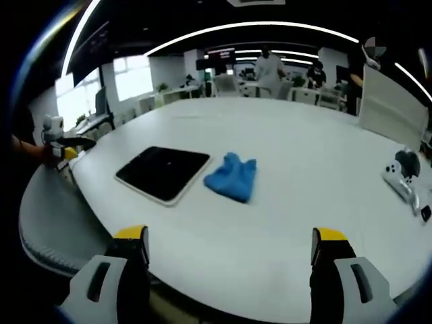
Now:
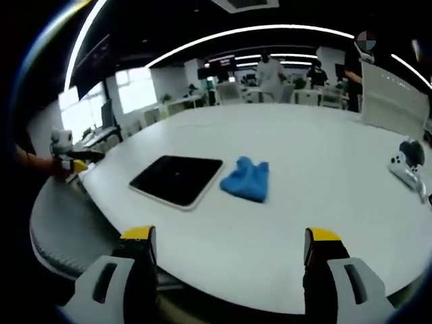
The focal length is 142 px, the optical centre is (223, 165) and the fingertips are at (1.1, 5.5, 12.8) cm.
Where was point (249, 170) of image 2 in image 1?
[235, 167]
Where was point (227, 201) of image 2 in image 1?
[210, 199]
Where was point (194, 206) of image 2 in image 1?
[176, 201]
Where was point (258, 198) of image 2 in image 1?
[242, 198]
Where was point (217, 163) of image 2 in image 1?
[203, 157]
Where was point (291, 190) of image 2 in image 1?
[279, 190]
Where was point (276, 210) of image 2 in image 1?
[260, 212]
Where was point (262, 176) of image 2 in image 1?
[249, 174]
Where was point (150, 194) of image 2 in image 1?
[135, 186]
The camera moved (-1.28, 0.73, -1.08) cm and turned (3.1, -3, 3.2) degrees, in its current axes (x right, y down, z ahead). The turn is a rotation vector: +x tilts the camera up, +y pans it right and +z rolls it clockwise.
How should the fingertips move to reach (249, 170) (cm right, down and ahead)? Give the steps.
Same point in image 1: (235, 167)
Lens distortion: small
With the camera's turn undone = (235, 167) rotated by (-3.1, 3, -3.2) degrees = (243, 174)
Parallax in x = 243 - 249 = -6 px, too small to triangulate
Estimated depth ≈ 27.9 cm
Right of the camera = (x - centre x) * depth / focal length = (249 - 223) * 27.9 / 142 = 5.1 cm
Down from the camera = (y - centre y) * depth / focal length = (170 - 165) * 27.9 / 142 = 1.0 cm
From the fingertips = (right, down, depth) - fingertips = (5.1, 1.0, 27.9) - (1.1, 5.5, 12.8) = (4.0, -4.5, 15.1) cm
Would closing now pinch that exact spot? no
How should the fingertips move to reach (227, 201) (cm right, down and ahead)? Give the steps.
Same point in image 1: (210, 199)
Lens distortion: small
With the camera's turn undone = (210, 199) rotated by (-3.1, 3, -3.2) degrees = (219, 208)
Parallax in x = 219 - 227 = -8 px, too small to triangulate
Estimated depth ≈ 24.5 cm
Right of the camera = (x - centre x) * depth / focal length = (227 - 223) * 24.5 / 142 = 0.7 cm
Down from the camera = (y - centre y) * depth / focal length = (201 - 165) * 24.5 / 142 = 6.2 cm
From the fingertips = (right, down, depth) - fingertips = (0.7, 6.2, 24.5) - (1.1, 5.5, 12.8) = (-0.4, 0.7, 11.7) cm
Would closing now pinch that exact spot? no
